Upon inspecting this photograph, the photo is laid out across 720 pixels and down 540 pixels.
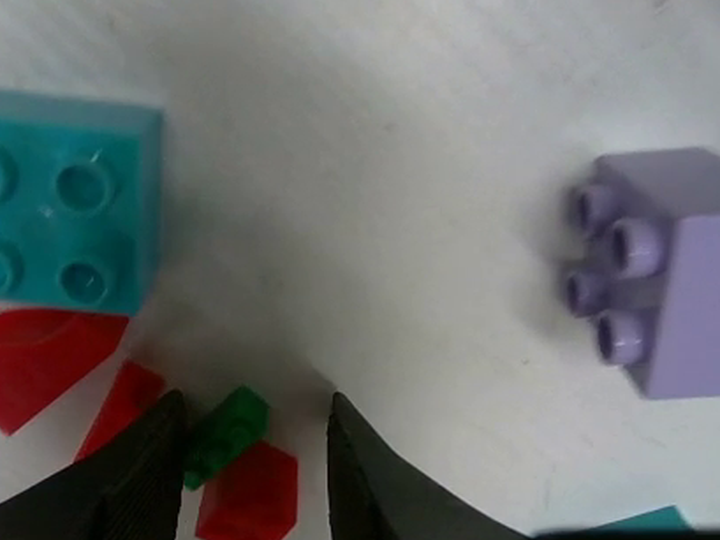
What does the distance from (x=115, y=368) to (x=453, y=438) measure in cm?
7.6

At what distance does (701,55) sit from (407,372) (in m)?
0.08

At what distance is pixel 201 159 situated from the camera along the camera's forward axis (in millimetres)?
124

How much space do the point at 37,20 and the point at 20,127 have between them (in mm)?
23

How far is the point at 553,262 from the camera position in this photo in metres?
0.14

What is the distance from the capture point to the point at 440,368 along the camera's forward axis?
14.6 cm

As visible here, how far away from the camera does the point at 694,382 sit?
0.11 m

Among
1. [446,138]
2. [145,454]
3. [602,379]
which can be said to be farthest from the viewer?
[602,379]

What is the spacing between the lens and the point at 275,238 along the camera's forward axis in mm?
131

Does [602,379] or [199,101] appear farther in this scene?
[602,379]

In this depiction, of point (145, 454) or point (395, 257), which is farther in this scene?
point (395, 257)

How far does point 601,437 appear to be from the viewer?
157mm

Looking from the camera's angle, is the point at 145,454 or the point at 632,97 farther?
the point at 632,97

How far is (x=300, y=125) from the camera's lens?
4.84 inches

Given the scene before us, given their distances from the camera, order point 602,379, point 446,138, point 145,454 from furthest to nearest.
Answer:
1. point 602,379
2. point 446,138
3. point 145,454

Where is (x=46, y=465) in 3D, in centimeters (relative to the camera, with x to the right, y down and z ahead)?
(-7.2, 4.5, 14.9)

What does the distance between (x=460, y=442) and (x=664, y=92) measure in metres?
0.08

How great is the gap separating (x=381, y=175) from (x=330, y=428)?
4.9 centimetres

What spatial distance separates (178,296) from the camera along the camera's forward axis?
13.4cm

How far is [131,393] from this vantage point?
0.14 metres

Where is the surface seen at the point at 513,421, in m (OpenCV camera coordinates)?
(0.033, 0.033, 0.154)

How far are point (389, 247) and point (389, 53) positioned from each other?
0.04 metres

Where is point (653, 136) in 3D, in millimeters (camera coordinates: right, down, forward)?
(51, -23, 129)
